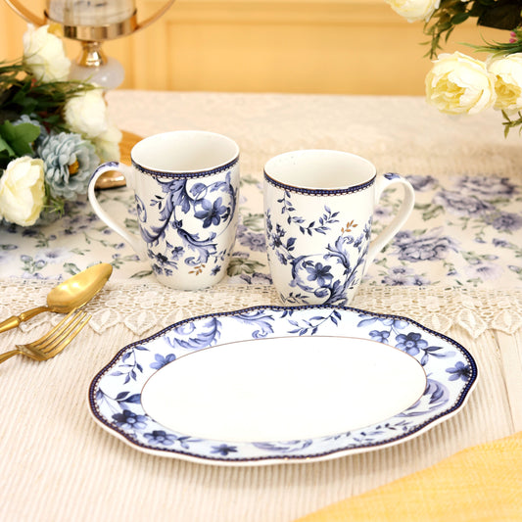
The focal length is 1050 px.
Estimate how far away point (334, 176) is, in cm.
82.5
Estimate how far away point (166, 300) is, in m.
0.830
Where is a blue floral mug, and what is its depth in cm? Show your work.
Position in the image: (180, 205)
Opposite edges: (172, 132), (188, 289)
Size in the image = √((188 - 172)² + (289 - 132)²) = 158 px
Real size ≈ 12.3 cm
Depth = focal length × real size / size in the image = 1050 × 12.3 / 158 = 81.7 cm
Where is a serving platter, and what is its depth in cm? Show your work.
Position in the image: (282, 385)
Opposite edges: (88, 397), (476, 373)
Size in the image = √((476 - 88)² + (397 - 373)²) = 389 px
Real size ≈ 26.3 cm
Depth = focal length × real size / size in the image = 1050 × 26.3 / 389 = 71.0 cm
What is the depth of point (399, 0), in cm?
85.2
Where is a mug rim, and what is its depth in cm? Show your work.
Position in the image: (315, 188)
Opposite edges: (263, 172), (376, 176)
Size in the image = √((376 - 263)² + (176 - 172)²) = 113 px
Real size ≈ 8.1 cm
Depth = focal length × real size / size in the image = 1050 × 8.1 / 113 = 75.3 cm
